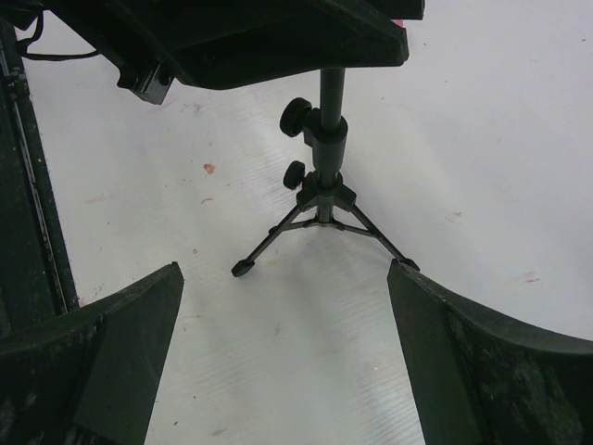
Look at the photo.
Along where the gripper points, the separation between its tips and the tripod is 7 cm.
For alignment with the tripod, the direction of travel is right.
